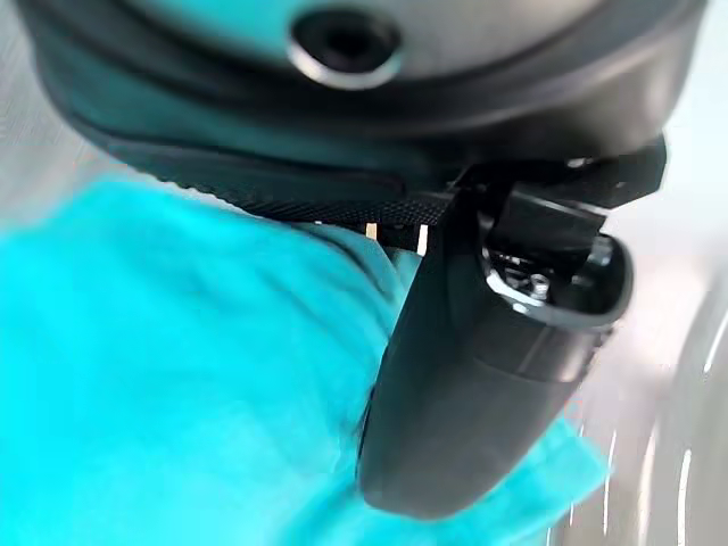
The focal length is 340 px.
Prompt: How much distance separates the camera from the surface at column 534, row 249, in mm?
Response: It's 78 mm away.

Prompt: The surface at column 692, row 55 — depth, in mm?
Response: The depth is 59 mm.

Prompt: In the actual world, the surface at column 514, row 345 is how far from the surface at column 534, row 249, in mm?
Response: Somewhere around 23 mm.

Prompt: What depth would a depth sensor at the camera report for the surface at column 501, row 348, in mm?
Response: That's 71 mm.

